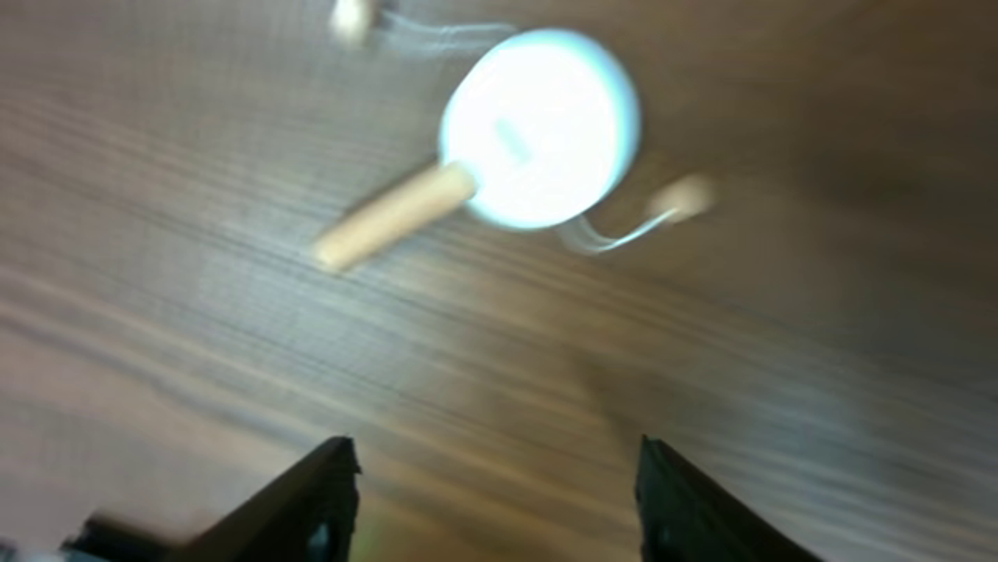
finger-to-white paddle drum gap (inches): 4
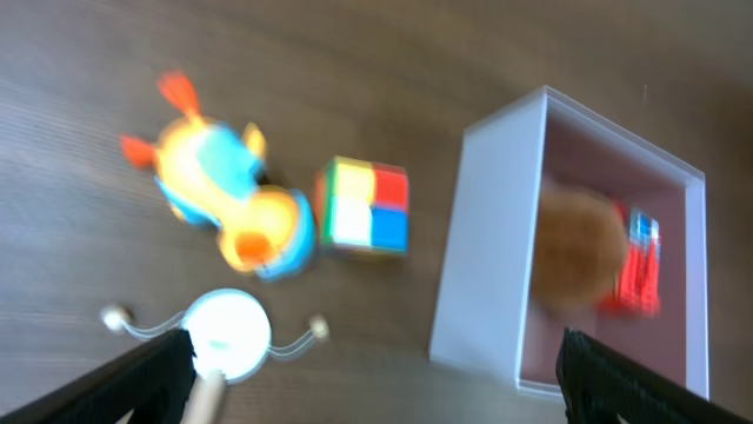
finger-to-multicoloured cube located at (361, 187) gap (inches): 6
